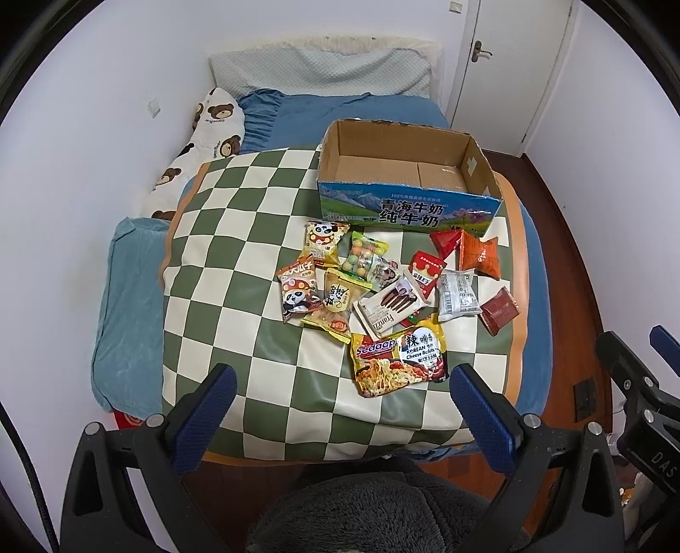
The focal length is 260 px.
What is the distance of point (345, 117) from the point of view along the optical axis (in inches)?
48.19

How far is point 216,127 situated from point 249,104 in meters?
0.387

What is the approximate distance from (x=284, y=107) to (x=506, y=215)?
54.91 inches

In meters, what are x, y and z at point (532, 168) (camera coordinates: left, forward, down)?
(-1.744, 1.708, -1.084)

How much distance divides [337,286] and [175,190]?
92.4 cm

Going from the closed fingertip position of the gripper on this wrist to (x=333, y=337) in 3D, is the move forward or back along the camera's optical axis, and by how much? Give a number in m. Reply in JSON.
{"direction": "forward", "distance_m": 0.322}

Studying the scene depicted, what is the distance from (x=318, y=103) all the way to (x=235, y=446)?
1.667m

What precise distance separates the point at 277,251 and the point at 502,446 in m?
0.495

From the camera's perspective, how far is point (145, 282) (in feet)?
2.364

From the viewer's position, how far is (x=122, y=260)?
2.314 feet

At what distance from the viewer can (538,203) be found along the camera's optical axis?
62.07 inches

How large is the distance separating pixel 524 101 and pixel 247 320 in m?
2.401

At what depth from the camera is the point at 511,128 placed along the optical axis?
1563 millimetres

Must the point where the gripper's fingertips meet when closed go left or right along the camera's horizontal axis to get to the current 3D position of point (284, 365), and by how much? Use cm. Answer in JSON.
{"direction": "left", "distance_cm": 9.5}

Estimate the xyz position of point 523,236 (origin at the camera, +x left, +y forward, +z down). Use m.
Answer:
(-0.406, 0.470, -0.114)

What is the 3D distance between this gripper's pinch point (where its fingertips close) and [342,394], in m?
0.326

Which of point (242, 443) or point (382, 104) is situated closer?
point (242, 443)

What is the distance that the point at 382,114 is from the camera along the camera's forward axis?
1237 mm

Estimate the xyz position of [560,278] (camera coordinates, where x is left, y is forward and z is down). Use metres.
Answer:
(-1.492, 1.303, -0.061)

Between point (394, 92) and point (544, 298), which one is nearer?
point (544, 298)

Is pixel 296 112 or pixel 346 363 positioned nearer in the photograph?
pixel 346 363

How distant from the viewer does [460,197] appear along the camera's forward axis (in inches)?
15.63

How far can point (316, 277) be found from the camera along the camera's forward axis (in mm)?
484

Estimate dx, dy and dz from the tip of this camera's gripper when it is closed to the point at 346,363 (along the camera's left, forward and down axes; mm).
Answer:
(-10, 308, 96)

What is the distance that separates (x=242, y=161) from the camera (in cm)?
59.1
